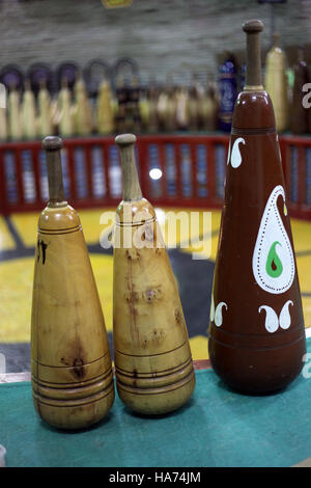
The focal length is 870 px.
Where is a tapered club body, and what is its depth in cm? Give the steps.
Position in the image: (255, 251)
Opposite edges: (252, 21), (258, 391)
Size in pixels = √((258 − 252)² + (391 − 21)²) = 370 px
Physical size ≈ 85.4 cm
Distance from the camera = focal length × physical size ÷ size in pixels = 870 × 85.4 ÷ 370 = 200.8 cm
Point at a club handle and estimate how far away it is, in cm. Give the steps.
Position in the image: (54, 170)
Opposite edges: (52, 136), (57, 206)
Size in pixels = √((57 − 52)² + (206 − 136)²) = 70 px
Physical size ≈ 14.7 cm
Distance from the camera = focal length × physical size ÷ size in pixels = 870 × 14.7 ÷ 70 = 182.7 cm
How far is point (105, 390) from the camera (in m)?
1.947
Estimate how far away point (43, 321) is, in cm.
190.6
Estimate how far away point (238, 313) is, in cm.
202.4
